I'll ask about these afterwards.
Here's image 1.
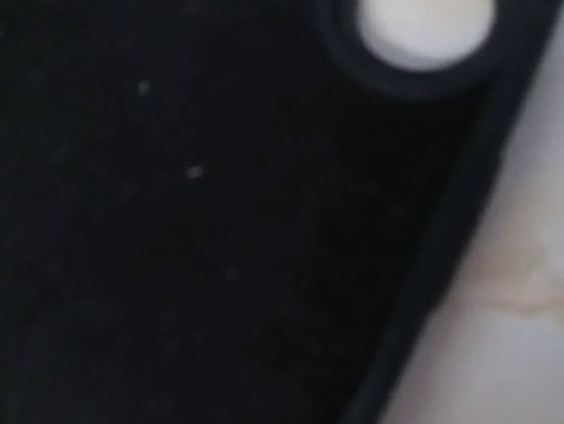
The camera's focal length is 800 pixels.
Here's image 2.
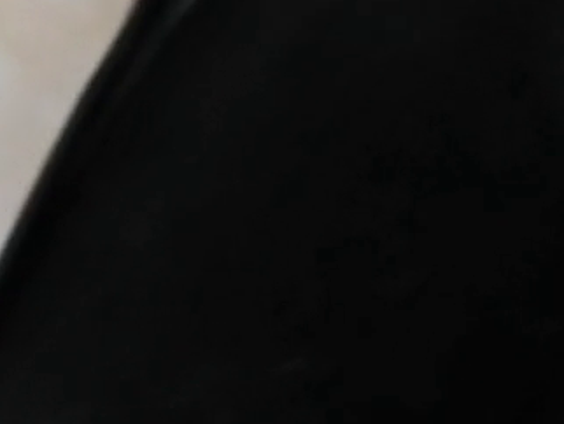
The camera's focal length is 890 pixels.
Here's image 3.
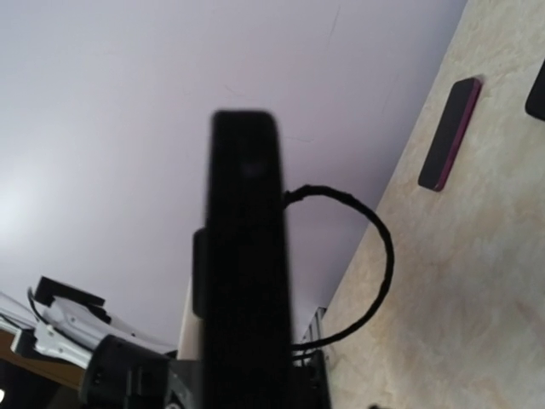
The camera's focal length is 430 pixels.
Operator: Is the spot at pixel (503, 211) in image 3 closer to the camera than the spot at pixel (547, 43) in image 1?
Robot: no
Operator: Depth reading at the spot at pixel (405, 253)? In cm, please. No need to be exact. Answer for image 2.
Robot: 12 cm
